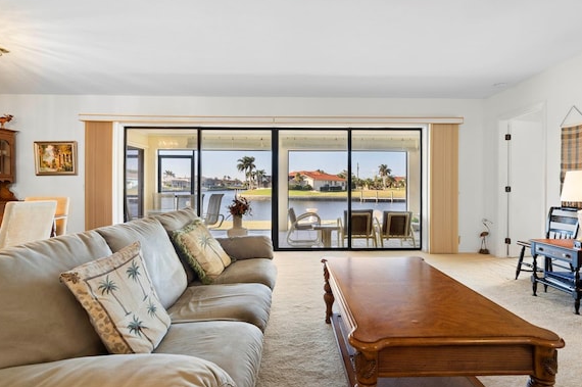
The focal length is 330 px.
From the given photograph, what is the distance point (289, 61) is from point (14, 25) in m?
2.47

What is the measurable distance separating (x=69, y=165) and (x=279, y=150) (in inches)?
125

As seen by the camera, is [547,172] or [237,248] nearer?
[237,248]

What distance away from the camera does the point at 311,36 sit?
3.00m

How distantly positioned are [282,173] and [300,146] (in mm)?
530

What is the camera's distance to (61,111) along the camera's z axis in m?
5.07

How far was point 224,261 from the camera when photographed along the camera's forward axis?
2515mm

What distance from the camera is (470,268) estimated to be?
419 centimetres

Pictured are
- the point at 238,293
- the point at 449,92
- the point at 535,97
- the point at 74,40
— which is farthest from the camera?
the point at 449,92

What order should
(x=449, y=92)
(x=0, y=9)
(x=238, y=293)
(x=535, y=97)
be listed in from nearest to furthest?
1. (x=238, y=293)
2. (x=0, y=9)
3. (x=535, y=97)
4. (x=449, y=92)

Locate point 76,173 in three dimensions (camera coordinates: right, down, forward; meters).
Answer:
(-3.24, -0.31, 5.06)

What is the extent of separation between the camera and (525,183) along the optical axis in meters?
4.67

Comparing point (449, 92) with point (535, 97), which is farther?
point (449, 92)

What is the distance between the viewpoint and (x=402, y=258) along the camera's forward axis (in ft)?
8.39

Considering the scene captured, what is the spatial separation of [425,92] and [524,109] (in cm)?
128

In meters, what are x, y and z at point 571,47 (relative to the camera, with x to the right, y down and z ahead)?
(2.79, -1.45, 3.11)

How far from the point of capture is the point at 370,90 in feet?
15.1

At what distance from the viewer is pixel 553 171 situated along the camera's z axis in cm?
361

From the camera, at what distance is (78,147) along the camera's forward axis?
16.6ft

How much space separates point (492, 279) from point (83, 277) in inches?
159

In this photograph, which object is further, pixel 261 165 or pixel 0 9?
pixel 261 165

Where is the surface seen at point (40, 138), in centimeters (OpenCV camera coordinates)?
(-377, -84, 506)

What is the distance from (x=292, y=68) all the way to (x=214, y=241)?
2.32 metres
